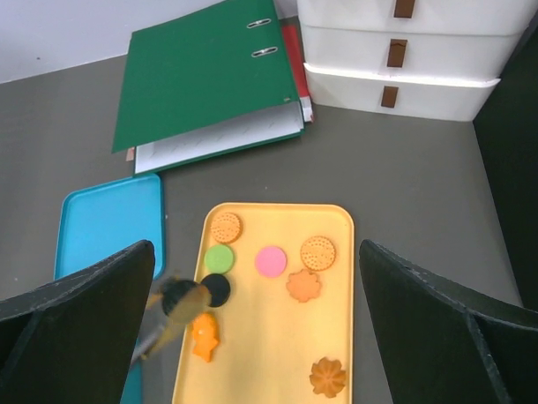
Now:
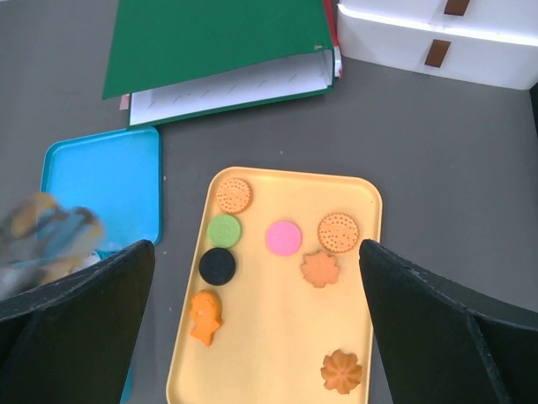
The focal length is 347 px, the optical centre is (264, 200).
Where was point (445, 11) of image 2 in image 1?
[388, 65]
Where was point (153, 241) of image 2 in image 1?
[158, 272]
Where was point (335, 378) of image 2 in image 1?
[321, 383]
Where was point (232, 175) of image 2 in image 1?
[224, 210]
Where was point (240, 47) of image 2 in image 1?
[224, 103]
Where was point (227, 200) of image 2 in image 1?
[220, 232]
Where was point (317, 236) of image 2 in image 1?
[300, 258]
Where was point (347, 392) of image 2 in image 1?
[334, 396]
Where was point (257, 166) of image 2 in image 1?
[245, 201]
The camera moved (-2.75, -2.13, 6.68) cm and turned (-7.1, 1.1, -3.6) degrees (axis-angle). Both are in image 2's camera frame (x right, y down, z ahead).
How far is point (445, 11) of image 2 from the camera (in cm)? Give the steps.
In image 1: (388, 65)
Lens distortion: small
Corrected for the turn = (388, 65) rotated by (7.1, -1.1, 3.6) degrees = (397, 22)
Shift in x = 397 - 445 = -48 px
Pixels from centre = 397 - 264 = 133 px
Depth = (focal length * move right - pixels from centre * move ahead) / shift = (347 * (-2.75) - 133 * 6.68) / (-48) = (-954.25 - 888.44) / (-48) = -1842.69 / (-48) = 38.4 cm
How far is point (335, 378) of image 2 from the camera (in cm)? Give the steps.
In image 1: (321, 383)
Lens distortion: small
Corrected for the turn = (321, 383) rotated by (7.1, -1.1, 3.6) degrees = (302, 334)
Shift in y = 334 - 378 = -44 px
Pixels from centre = 334 - 200 = 134 px
Depth = (focal length * move down - pixels from centre * move ahead) / shift = (347 * (-2.13) - 134 * 6.68) / (-44) = (-739.11 - 895.12) / (-44) = -1634.23 / (-44) = 37.1 cm
